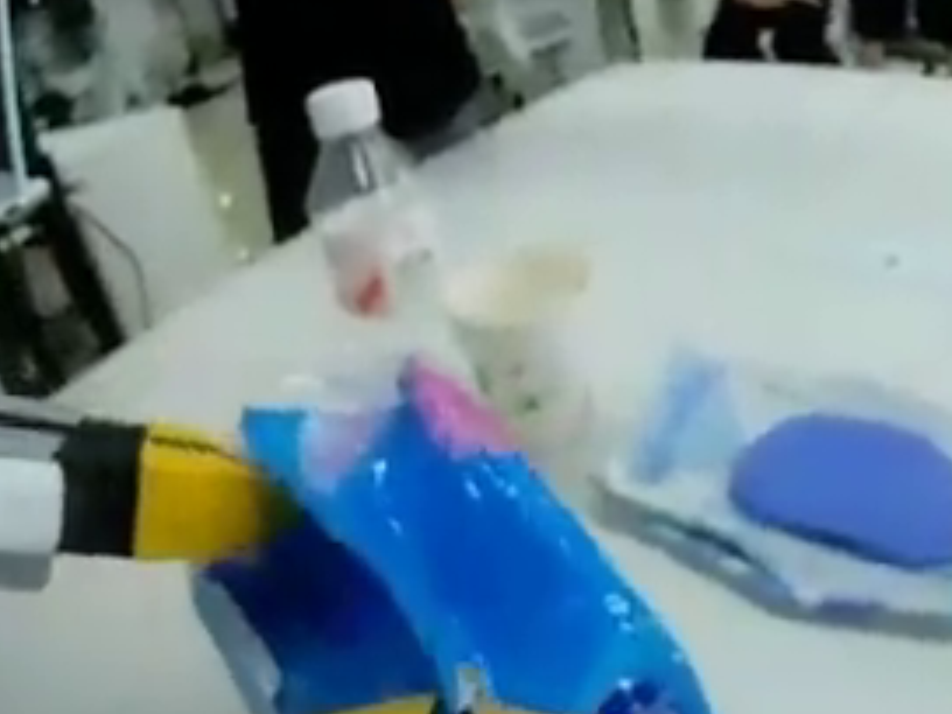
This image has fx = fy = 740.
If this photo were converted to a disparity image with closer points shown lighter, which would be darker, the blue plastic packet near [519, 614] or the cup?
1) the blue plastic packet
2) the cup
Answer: 2
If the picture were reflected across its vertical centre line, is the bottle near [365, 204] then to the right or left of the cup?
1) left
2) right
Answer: 2
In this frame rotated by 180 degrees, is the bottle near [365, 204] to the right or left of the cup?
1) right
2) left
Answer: 1
